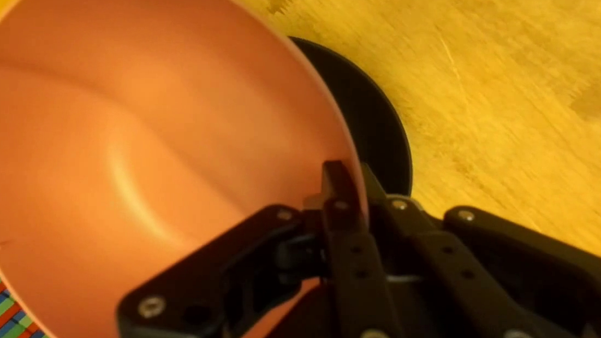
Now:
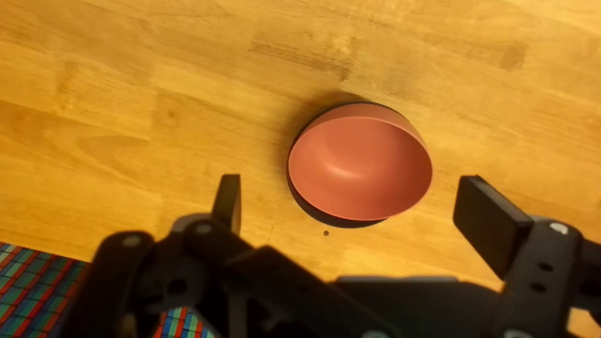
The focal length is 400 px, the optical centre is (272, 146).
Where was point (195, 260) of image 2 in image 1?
on the gripper
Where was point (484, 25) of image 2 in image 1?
[576, 8]
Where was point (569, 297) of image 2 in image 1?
on the gripper
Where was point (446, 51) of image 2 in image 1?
[480, 31]
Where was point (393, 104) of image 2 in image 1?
hidden
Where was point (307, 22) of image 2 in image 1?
out of view
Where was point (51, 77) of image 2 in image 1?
out of view
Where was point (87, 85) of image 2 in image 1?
out of view
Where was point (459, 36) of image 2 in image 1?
[517, 11]
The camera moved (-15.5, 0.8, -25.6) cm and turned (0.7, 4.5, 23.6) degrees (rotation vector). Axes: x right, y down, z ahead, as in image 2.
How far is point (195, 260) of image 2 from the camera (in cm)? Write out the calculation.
Match in image 1: it moves with the camera, so can't triangulate
Estimated depth: about 10.9 cm
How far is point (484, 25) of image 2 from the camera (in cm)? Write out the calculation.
Match in image 1: (576, 8)
Lens distortion: small
Corrected for the turn = (576, 8) rotated by (-0.7, -4.5, -23.6) degrees = (455, -78)
Parallax in y = -78 - 25 = -103 px
Pixels from centre = -78 - 146 = -224 px
Depth = (focal length * move down - pixels from centre * move ahead) / parallax = (400 * 0.8 - (-224) * (-25.6)) / (-103) = (320 - 5734.4) / (-103) = -5414.4 / (-103) = 52.6 cm
